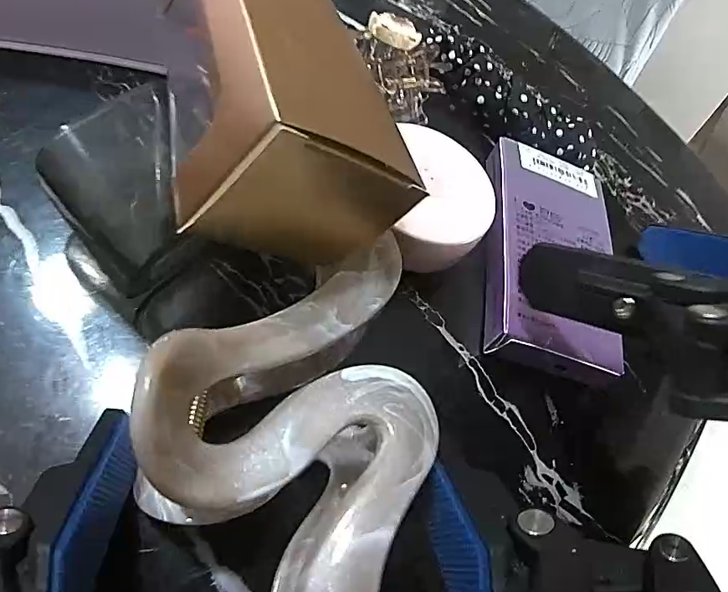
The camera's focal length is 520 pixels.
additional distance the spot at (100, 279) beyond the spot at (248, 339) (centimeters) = 2.9
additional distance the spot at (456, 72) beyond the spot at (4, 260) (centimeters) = 7.8
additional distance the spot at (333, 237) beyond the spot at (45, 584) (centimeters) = 5.8
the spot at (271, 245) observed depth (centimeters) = 10.9
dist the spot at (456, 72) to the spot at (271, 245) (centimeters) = 14.2
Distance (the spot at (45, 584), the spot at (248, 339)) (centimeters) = 6.4
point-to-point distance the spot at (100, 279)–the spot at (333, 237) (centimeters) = 7.3
